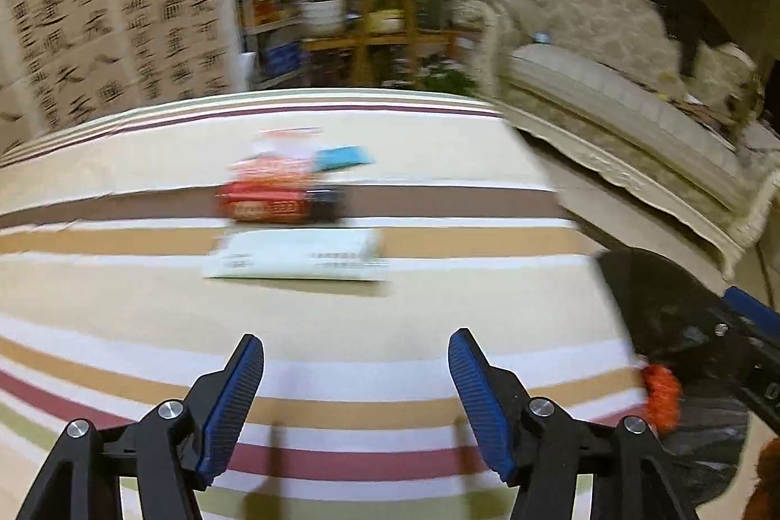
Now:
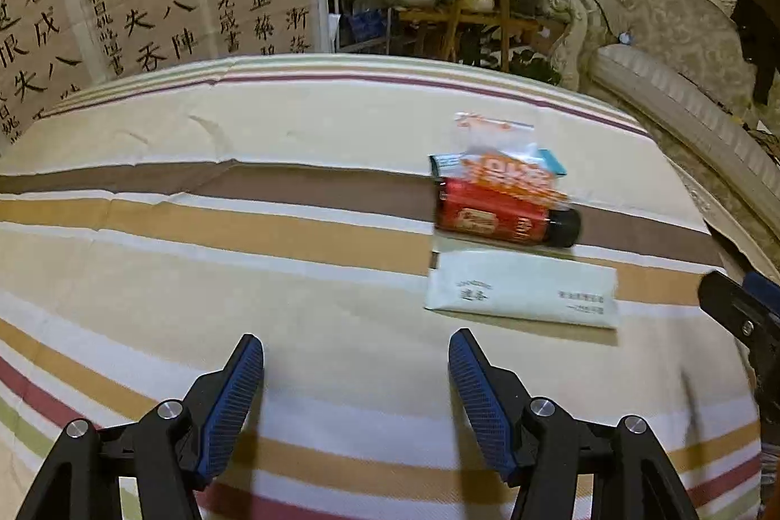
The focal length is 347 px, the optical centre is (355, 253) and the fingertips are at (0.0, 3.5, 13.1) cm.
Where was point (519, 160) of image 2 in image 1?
[290, 157]
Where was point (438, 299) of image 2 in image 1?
[211, 270]
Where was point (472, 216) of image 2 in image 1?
[244, 207]
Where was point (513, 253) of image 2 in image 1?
[276, 230]
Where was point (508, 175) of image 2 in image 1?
[272, 170]
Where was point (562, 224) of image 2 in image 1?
[321, 201]
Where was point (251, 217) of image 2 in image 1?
[114, 232]
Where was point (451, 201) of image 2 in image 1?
[225, 198]
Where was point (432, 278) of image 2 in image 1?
[210, 256]
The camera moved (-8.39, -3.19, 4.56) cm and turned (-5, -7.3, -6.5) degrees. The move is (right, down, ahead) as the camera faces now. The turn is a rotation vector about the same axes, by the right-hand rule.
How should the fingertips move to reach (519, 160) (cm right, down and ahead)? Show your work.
Match in image 1: (290, 157)
Lens distortion: too large to triangulate
Estimated depth ≈ 14.4 cm
Right of the camera ≈ 7.6 cm
Down from the camera ≈ -4.3 cm
Offset = (right, down, depth) − fingertips = (7.6, -4.3, 14.4) − (0.0, 3.5, 13.1) = (7.6, -7.8, 1.3) cm
Between the fingers? no
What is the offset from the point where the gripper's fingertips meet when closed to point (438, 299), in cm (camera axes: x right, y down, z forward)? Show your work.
Match in image 1: (211, 270)
Lens distortion: small
Without the rotation = (211, 270) rotated by (5, 7.3, 6.5) degrees = (261, 226)
Disparity in x = 261 − 438 = -177 px
Pixels from centre = 261 − 355 = -94 px
Depth = (focal length × move right − pixels from centre × move ahead) / disparity = (347 × (-8.39) − (-94) × 4.56) / (-177) = (-2911.33 − (-428.64)) / (-177) = -2482.69 / (-177) = 14.0 cm
Right of the camera = (x − centre x) × depth / focal length = (438 − 355) × 14.0 / 347 = 3.3 cm
Down from the camera = (y − centre y) × depth / focal length = (299 − 253) × 14.0 / 347 = 1.9 cm
Offset = (right, down, depth) − fingertips = (3.3, 1.9, 14.0) − (0.0, 3.5, 13.1) = (3.3, -1.6, 0.9) cm
Between the fingers? maybe
